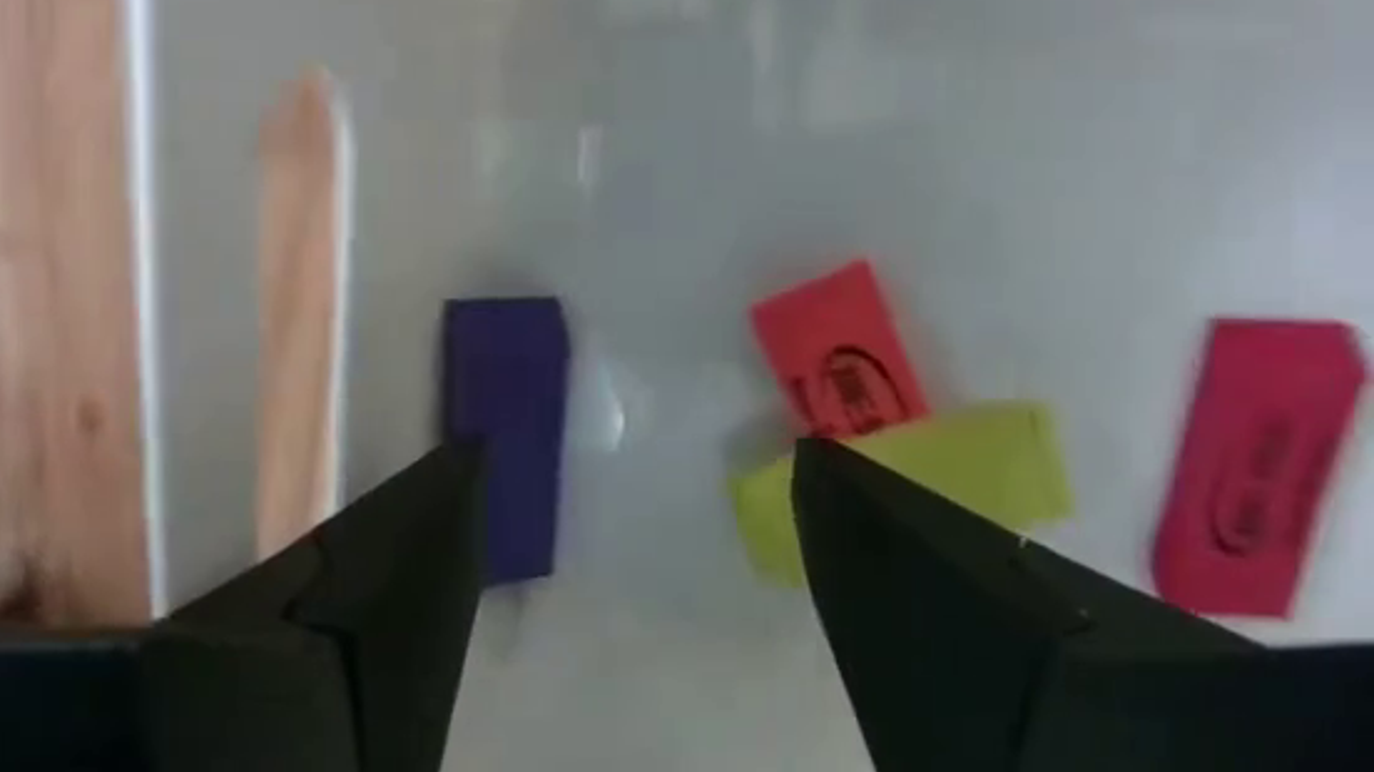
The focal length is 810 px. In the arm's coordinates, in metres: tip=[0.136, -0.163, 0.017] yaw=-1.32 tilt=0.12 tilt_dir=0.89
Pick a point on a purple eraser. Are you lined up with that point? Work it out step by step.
Purple eraser: at (506, 429)
Where the gripper would land: (655, 405)
Error right in the image ≈ -0.026 m
Error up in the image ≈ -0.004 m
Image right, in the arm's axes = (cos(yaw), sin(yaw)) = (cos(-1.32), sin(-1.32)) = (0.248, -0.969)
Image up, in the arm's axes = (-sin(yaw), cos(yaw)) = (0.969, 0.248)
Move = error right × image right + error up × image up = -0.026 × (0.248, -0.969) + (-0.004) × (0.969, 0.248) = (-0.010, 0.024) m
New position = tip + move = (0.136, -0.163) + (-0.010, 0.024) = (0.126, -0.139) m
Distance to move = √((-0.010)² + 0.024²) = 0.026 m
Lined up (within 0.02 m)? 0.026 ≥ 0.02, so no
